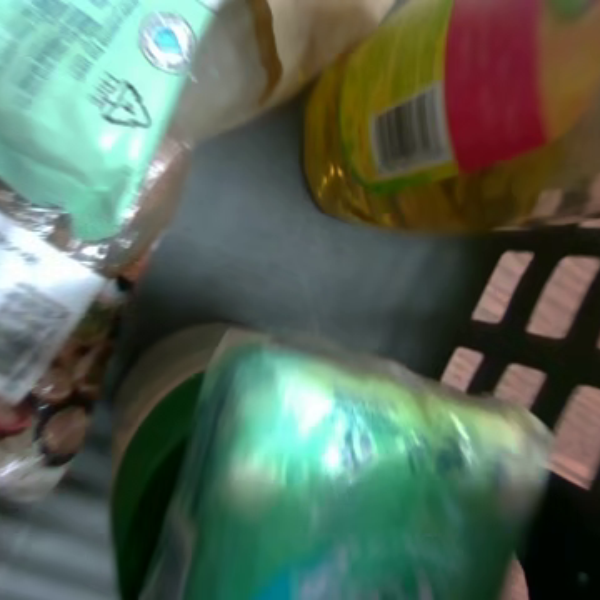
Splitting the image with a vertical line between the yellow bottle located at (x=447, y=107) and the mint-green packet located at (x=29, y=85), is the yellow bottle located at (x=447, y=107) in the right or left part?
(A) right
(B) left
(A)
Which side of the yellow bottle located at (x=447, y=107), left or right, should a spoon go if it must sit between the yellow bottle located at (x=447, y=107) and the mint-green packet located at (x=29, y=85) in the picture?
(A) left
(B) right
(A)
